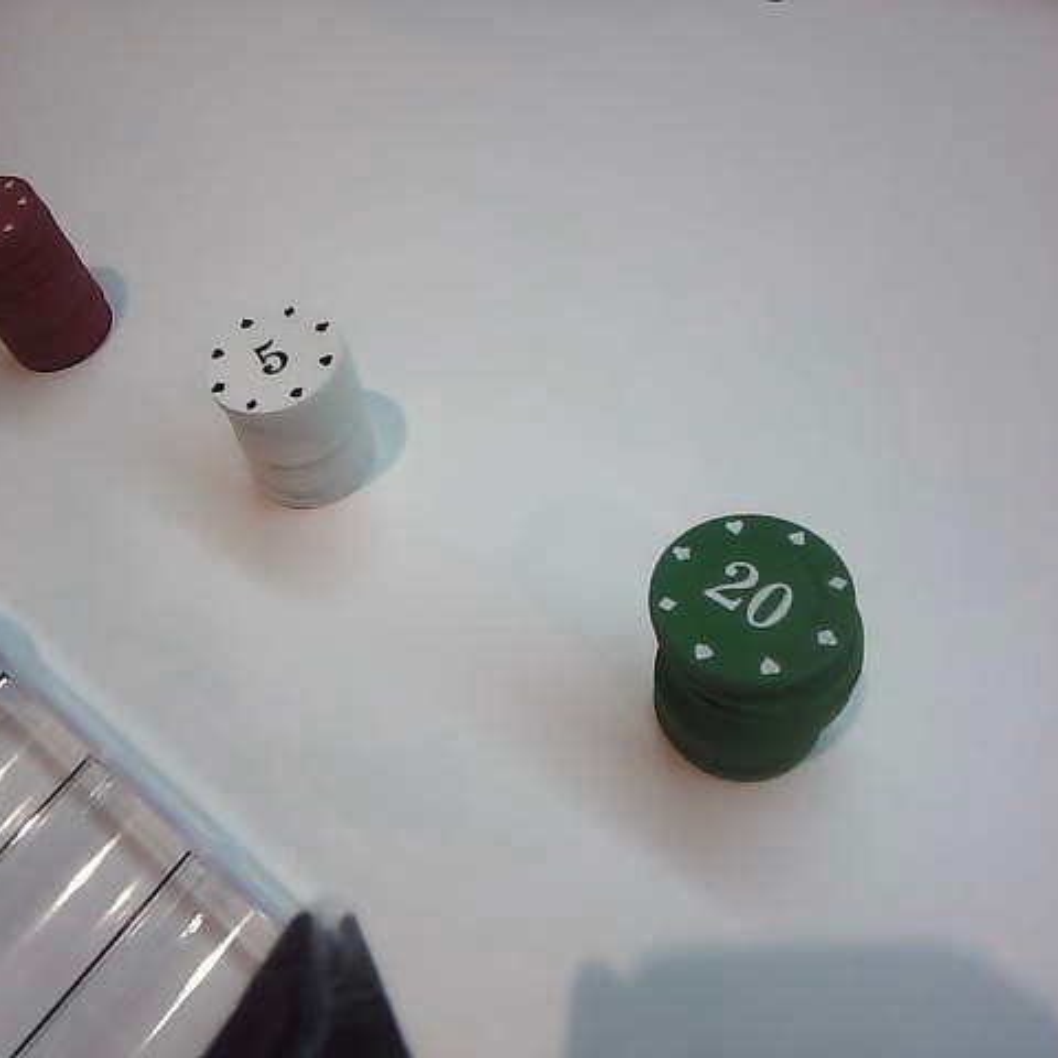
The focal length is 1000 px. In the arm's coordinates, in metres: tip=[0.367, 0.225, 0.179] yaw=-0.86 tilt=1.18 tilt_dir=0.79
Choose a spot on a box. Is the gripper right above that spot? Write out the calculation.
Box: at (100, 862)
Where the gripper would land: below the picture
Gap right in the picture ≈ -0.104 m
Gap up in the picture ≈ 0.053 m
Picture right, in the arm's axes = (cos(yaw), sin(yaw)) = (cos(-0.86), sin(-0.86)) = (0.652, -0.758)
Picture up, in the arm's axes = (-sin(yaw), cos(yaw)) = (0.758, 0.652)
Move = gap right × picture right + gap up × picture up = -0.104 × (0.652, -0.758) + 0.053 × (0.758, 0.652) = (-0.028, 0.113) m
New position = tip + move = (0.367, 0.225) + (-0.028, 0.113) = (0.339, 0.338) m
Length of the move = √((-0.028)² + 0.113²) = 0.116 m
Lined up (within 0.02 m)? 0.116 ≥ 0.02, so no
